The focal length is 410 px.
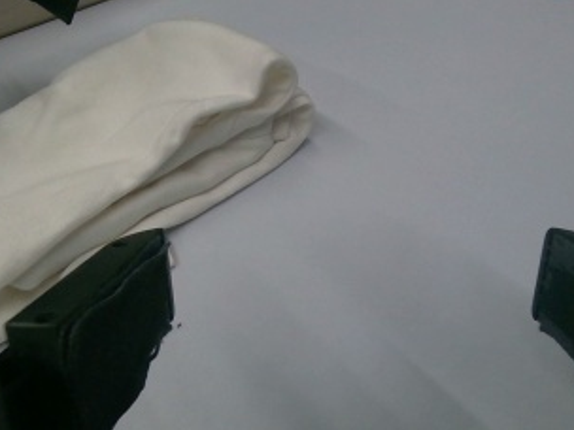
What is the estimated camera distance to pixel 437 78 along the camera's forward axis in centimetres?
23.1

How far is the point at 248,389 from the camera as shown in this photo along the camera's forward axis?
0.127 metres

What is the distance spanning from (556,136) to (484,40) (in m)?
0.106

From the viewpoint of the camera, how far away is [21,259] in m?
0.171

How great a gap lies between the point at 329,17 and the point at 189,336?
0.266m

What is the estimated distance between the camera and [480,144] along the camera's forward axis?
18.5cm

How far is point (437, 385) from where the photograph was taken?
0.382 ft

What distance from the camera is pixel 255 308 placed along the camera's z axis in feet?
0.482

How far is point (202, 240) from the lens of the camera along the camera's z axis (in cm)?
17.4

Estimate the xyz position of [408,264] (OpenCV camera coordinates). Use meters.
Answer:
(0.045, 0.018, 0.148)

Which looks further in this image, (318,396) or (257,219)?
(257,219)

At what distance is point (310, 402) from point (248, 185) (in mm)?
102

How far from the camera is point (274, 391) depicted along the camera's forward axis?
12.6 cm

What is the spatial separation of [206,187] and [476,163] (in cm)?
12.2

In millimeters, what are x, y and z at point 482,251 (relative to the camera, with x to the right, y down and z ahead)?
(72, 14, 145)

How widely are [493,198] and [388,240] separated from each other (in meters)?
0.048

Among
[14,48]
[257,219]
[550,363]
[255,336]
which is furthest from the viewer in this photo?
[14,48]

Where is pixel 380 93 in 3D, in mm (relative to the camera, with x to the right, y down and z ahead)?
(52, -68, 225)

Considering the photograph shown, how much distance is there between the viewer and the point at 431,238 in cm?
15.4

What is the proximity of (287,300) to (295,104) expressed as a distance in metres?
0.103

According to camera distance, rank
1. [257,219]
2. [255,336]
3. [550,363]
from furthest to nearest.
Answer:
[257,219]
[255,336]
[550,363]

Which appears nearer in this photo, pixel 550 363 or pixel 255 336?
pixel 550 363

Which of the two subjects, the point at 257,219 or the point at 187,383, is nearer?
the point at 187,383
